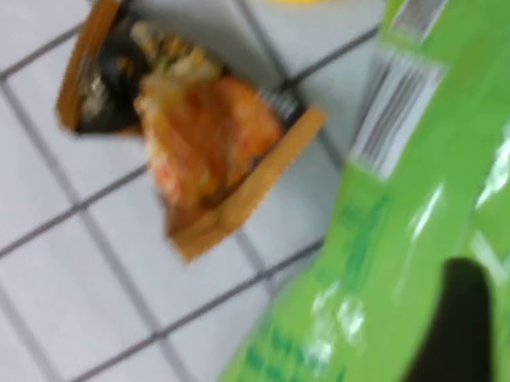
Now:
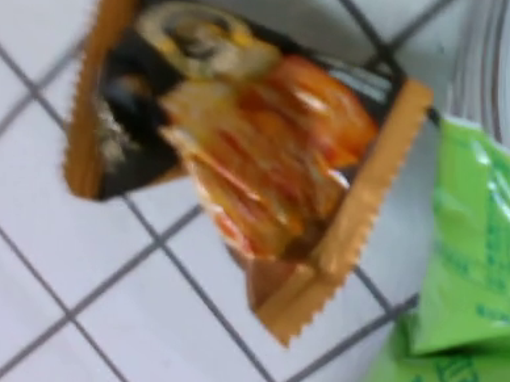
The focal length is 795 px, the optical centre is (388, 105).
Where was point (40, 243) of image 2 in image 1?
out of view
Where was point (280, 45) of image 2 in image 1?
[220, 67]
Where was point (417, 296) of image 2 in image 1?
[282, 262]
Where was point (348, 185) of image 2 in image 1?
[251, 169]
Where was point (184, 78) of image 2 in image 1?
[153, 71]
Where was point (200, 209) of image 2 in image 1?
[125, 183]
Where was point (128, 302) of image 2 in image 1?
[45, 254]
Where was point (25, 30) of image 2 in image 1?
[11, 29]
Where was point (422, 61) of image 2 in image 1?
[314, 93]
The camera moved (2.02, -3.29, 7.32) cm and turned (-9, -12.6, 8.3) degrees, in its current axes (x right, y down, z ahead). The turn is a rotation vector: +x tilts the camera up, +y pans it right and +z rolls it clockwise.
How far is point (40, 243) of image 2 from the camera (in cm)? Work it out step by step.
In image 1: out of view, so can't triangulate
Depth by eye ≈ 20.4 cm
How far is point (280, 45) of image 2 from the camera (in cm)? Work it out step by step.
In image 1: (220, 67)
Lens distortion: small
Without the rotation = (220, 67) rotated by (9, 12.6, -8.3) degrees = (383, -46)
Disparity in x = 383 − 280 = 103 px
Pixels from centre = 383 − 388 = -5 px
Depth = (focal length × move right − pixels from centre × move ahead) / disparity = (795 × 2.02 − (-5) × 7.32) / 103 = (1605.9 − (-36.6)) / 103 = 1642.5 / 103 = 15.9 cm
